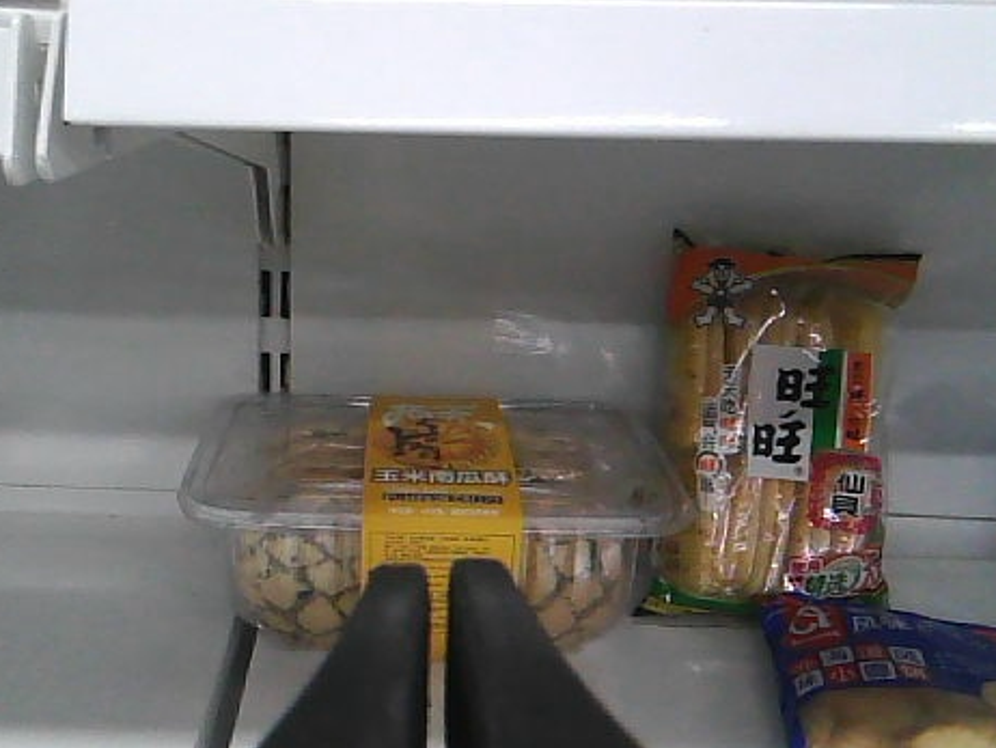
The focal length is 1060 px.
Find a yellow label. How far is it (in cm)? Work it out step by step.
Position in the image: (440, 509)
Endpoints: (363, 528), (522, 528)
Apparent span = 522 - 363 = 159 px
Physical span: about 7.1 cm
Distance = focal length * physical span / apparent span = 1060 * 7.1 / 159 = 47.3 cm
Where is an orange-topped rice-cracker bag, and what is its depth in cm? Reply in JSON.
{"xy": [790, 434], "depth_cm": 55.5}
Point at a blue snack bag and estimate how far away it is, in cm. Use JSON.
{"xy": [930, 742], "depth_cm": 41.9}
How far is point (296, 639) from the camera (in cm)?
52.5
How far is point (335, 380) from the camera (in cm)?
61.8
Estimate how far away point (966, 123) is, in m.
0.218
